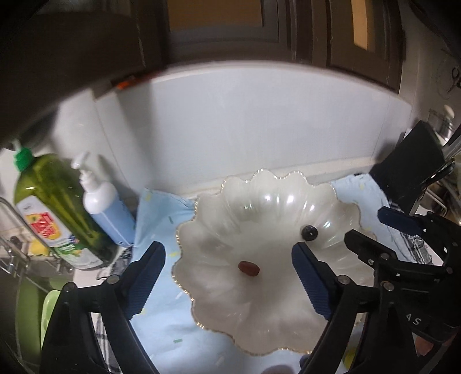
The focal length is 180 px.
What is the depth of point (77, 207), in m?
0.192
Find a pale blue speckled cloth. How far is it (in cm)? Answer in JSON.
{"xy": [161, 325], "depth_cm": 18.8}
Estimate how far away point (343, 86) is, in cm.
22.5
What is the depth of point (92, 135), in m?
0.199
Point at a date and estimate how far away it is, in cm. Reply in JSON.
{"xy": [249, 268], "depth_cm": 23.5}
